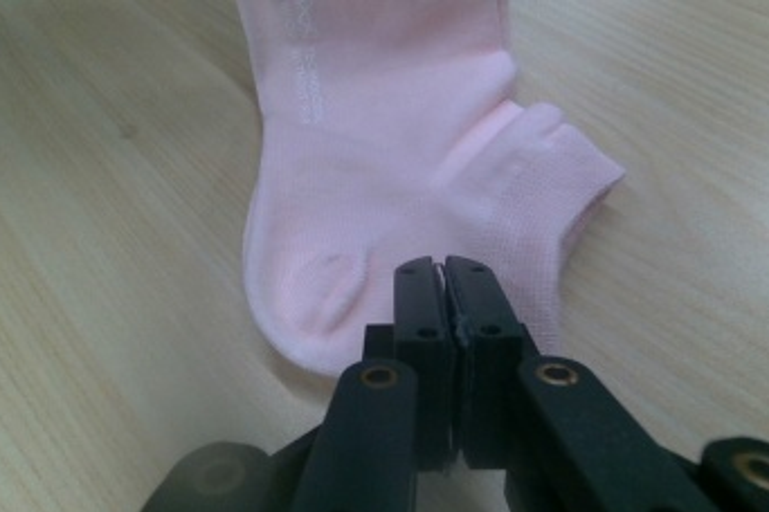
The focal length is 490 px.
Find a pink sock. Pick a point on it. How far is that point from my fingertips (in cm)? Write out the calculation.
Where the fingertips would meet: pixel (435, 306), depth: about 11.2 cm
Pink sock: pixel (412, 169), depth: about 13.6 cm
Forward = object depth - fingertip depth = 13.6 - 11.2 = 2.4 cm
Right of the fingertips: about -0.4 cm
Down from the fingertips: about -3.7 cm
Distance = sqrt(forward^2 + right^2 + down^2) = sqrt(2.4^2 + (-0.4)^2 + (-3.7)^2) = 4.4 cm
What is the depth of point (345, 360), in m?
0.100
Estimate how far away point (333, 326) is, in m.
0.104
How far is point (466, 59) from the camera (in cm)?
16.4
